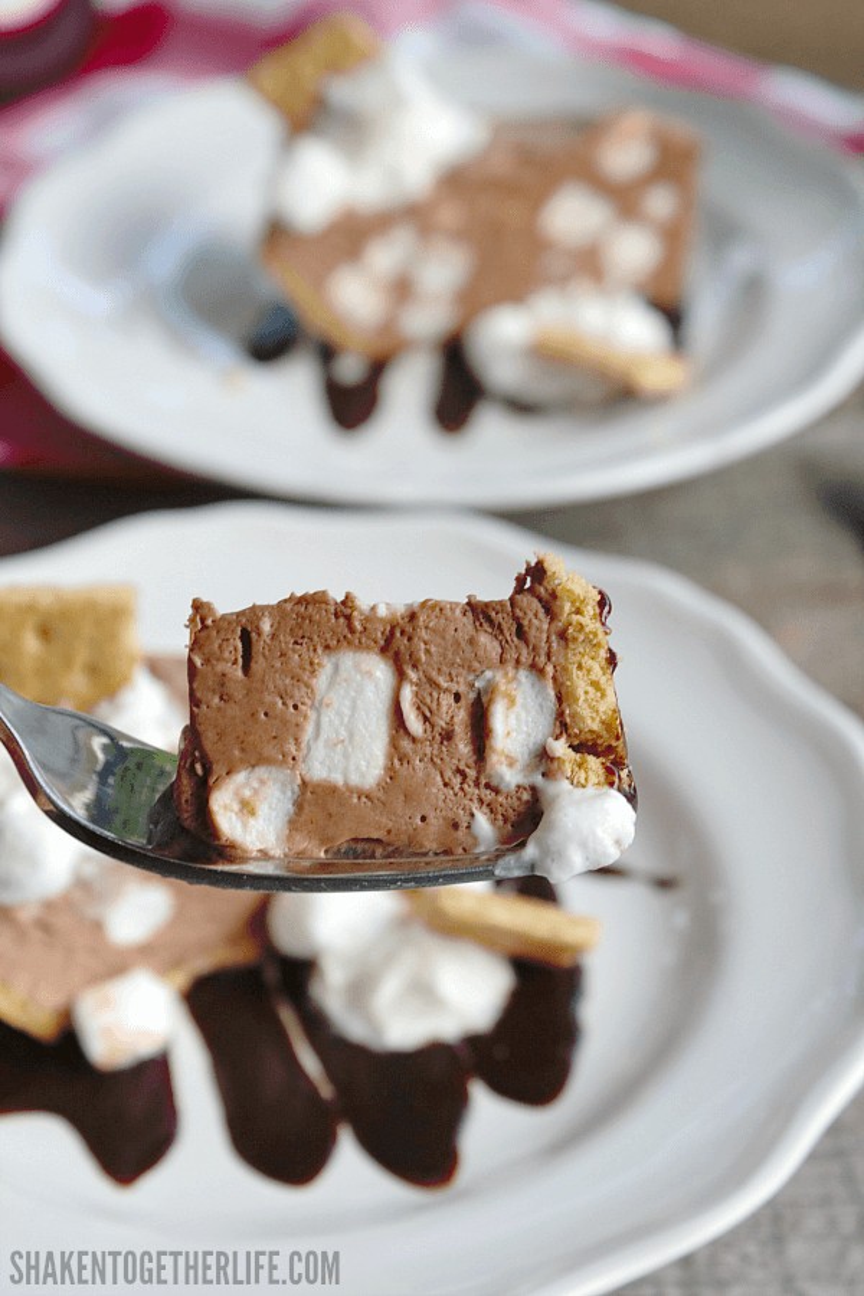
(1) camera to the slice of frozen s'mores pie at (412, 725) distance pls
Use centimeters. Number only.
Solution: 22.9
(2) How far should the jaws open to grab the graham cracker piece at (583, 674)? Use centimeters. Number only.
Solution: 0.6
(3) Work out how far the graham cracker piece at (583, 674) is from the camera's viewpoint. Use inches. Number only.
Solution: 9.0
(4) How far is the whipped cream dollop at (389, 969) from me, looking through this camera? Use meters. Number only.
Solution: 0.270
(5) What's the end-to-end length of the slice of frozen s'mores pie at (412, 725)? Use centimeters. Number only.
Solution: 4.4
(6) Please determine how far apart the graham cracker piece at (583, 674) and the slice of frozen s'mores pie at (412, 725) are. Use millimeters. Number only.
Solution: 18
